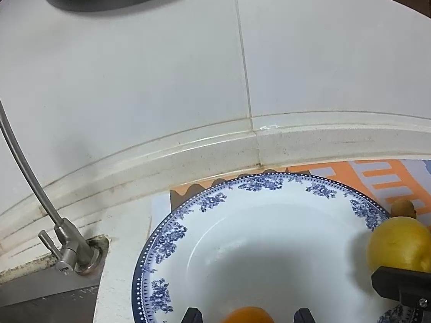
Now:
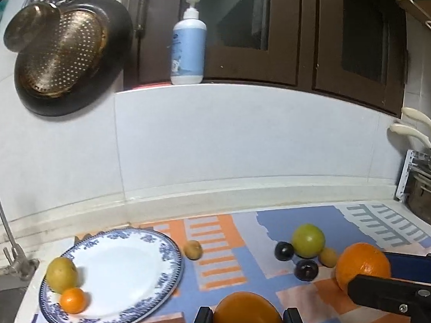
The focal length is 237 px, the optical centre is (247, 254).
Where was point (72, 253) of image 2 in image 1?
[179, 221]
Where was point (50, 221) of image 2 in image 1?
[119, 172]
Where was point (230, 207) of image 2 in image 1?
[390, 151]
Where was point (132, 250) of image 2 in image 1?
[302, 211]
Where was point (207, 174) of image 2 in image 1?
[367, 104]
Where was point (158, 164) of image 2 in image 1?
[308, 80]
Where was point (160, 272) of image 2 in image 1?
hidden
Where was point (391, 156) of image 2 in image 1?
out of view
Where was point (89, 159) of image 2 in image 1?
[189, 66]
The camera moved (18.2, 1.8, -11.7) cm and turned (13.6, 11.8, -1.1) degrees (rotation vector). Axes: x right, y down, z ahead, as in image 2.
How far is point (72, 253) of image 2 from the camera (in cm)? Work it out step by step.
In image 1: (179, 221)
Lens distortion: too large to triangulate
Depth by eye ≈ 30.7 cm
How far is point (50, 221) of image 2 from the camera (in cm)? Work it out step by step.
In image 1: (119, 172)
Lens distortion: too large to triangulate
Depth by eye ≈ 33.5 cm
